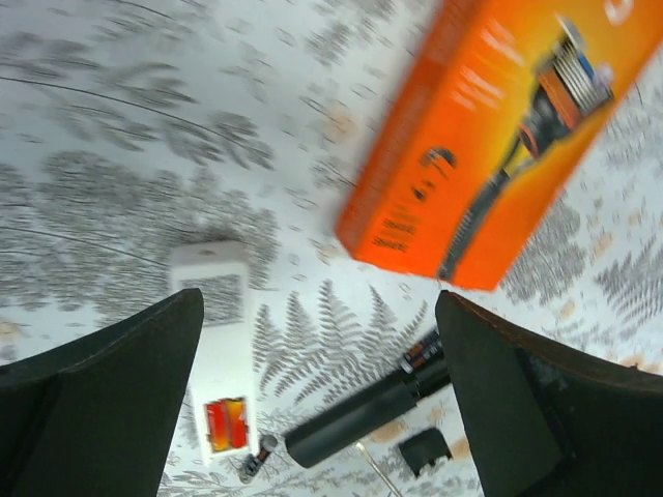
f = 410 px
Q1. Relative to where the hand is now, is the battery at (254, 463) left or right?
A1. Left.

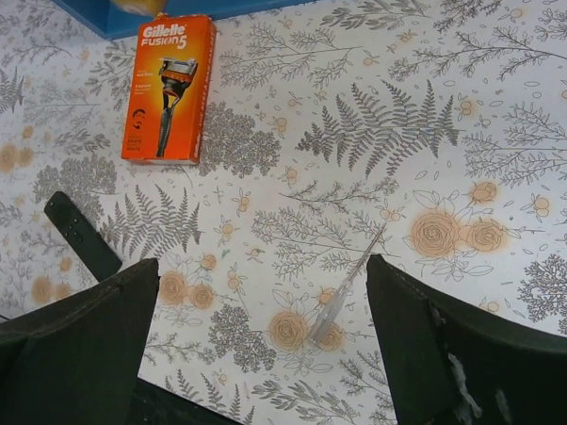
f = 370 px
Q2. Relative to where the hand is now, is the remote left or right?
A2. Left.

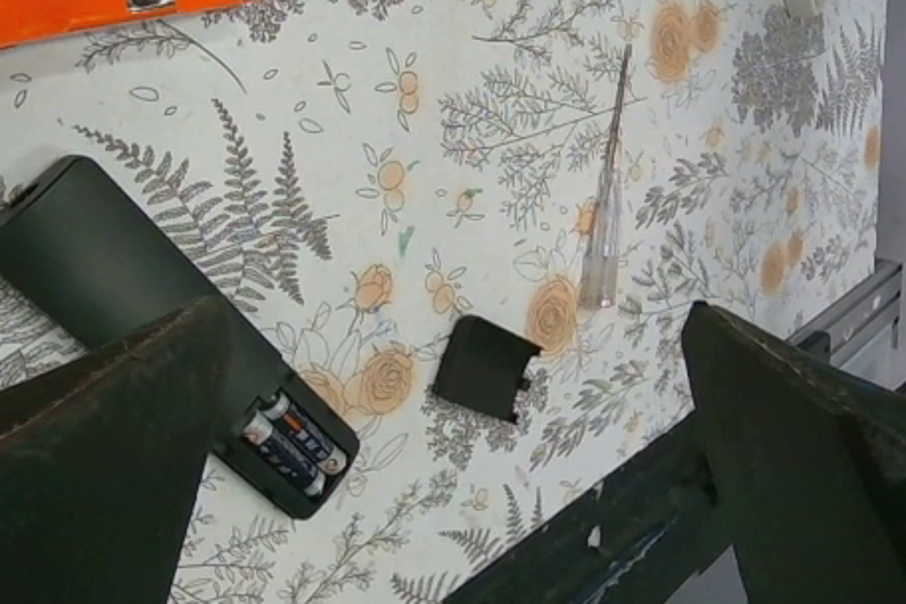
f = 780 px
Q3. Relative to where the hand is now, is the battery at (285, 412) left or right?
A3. Left.

